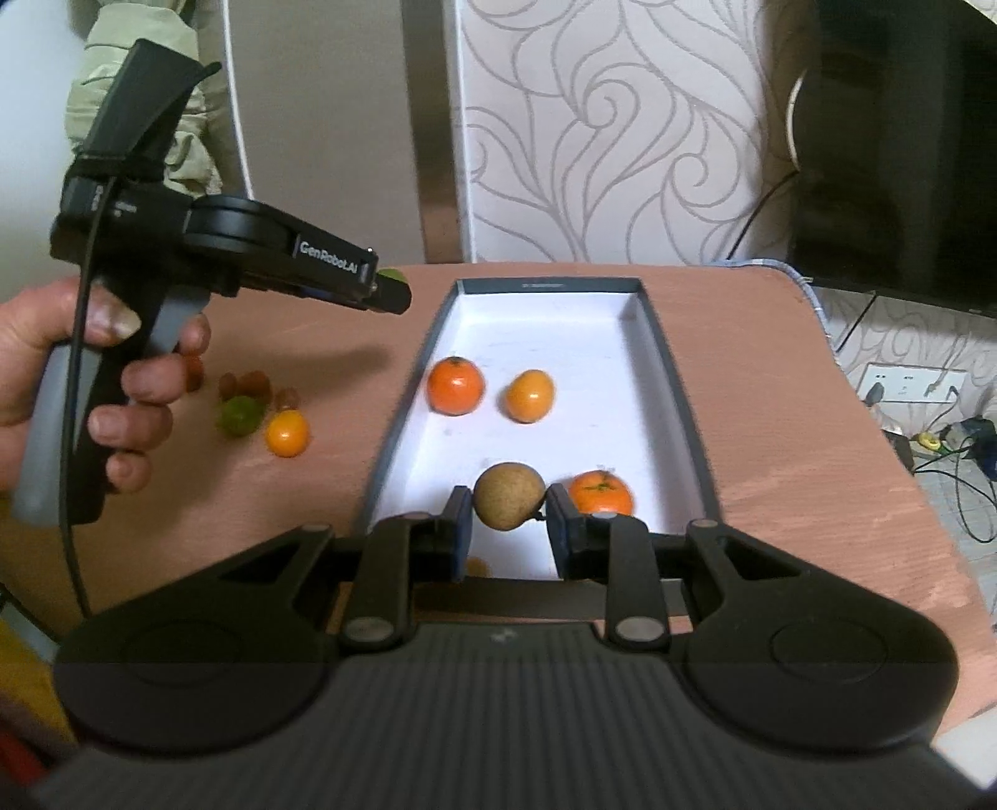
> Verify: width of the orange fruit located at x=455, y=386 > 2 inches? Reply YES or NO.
NO
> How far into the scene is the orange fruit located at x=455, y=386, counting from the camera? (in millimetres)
Approx. 306 millimetres
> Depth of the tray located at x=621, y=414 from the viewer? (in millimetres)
Approx. 318 millimetres
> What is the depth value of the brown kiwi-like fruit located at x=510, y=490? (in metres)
Approx. 0.14 metres
